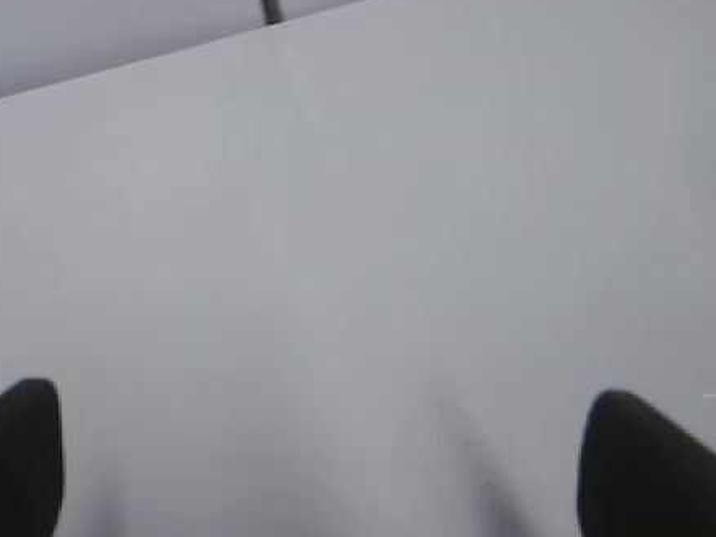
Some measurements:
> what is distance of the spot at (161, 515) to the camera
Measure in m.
The spot at (161, 515) sits about 0.174 m away.
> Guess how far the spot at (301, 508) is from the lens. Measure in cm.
Estimated at 17.1 cm.
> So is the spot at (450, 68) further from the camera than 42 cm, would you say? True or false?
false
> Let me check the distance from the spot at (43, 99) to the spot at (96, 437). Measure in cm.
Somewhere around 20.2 cm.
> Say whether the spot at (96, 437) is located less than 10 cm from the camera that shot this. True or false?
false
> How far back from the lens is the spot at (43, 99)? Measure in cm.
34.1 cm or so.
